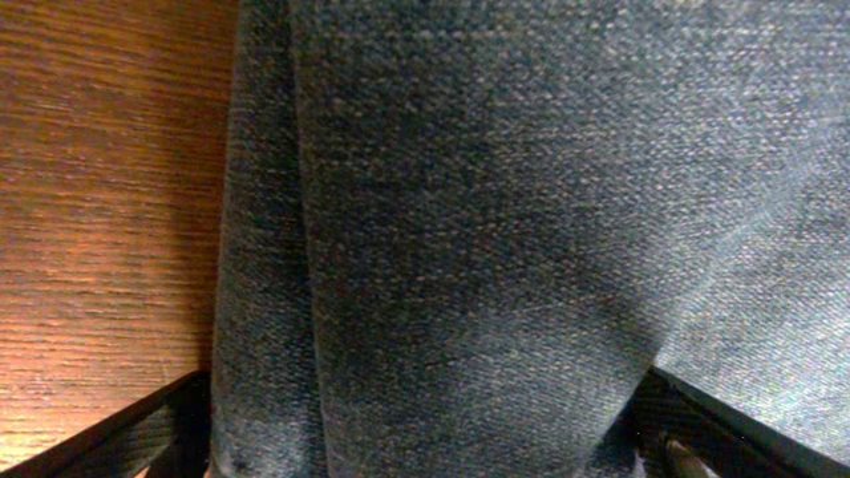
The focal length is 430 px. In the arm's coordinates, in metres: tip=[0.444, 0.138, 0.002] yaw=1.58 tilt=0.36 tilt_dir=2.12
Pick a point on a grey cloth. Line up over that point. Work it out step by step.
Grey cloth: at (565, 161)
Going straight down, the gripper lands at: (421, 392)
Error right in the picture: about 0.022 m
Error up in the picture: about 0.052 m
Picture right, in the arm's axes = (cos(yaw), sin(yaw)) = (cos(1.58), sin(1.58)) = (-0.009, 1.000)
Picture up, in the arm's axes = (-sin(yaw), cos(yaw)) = (-1.000, -0.009)
Move = error right * picture right + error up * picture up = 0.022 * (-0.009, 1.000) + 0.052 * (-1.000, -0.009) = (-0.052, 0.022) m
Target = tip + move = (0.444, 0.138) + (-0.052, 0.022) = (0.392, 0.160) m
Length of the move = sqrt((-0.052)^2 + 0.022^2) = 0.056 m
Already lined up (within 0.02 m)? 0.056 >= 0.02, so no
